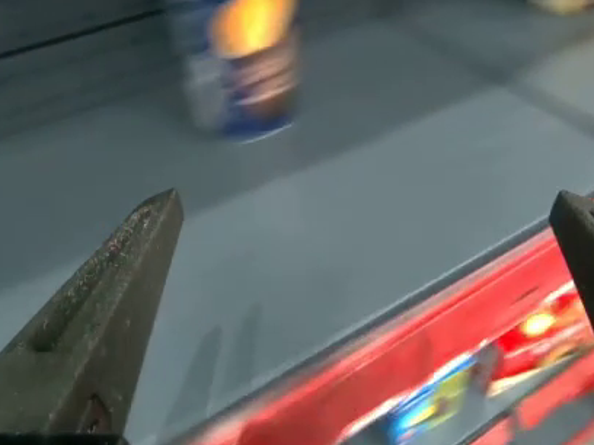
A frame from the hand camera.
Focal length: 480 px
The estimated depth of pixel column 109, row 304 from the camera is 0.087 metres.
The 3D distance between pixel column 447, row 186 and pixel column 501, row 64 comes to 0.168 metres.
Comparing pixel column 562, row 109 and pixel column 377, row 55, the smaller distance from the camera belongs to pixel column 562, row 109.
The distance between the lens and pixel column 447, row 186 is 0.309 metres.
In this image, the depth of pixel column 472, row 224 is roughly 0.286 metres.
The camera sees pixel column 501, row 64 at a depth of 0.405 metres.
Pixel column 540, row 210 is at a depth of 0.290 metres.
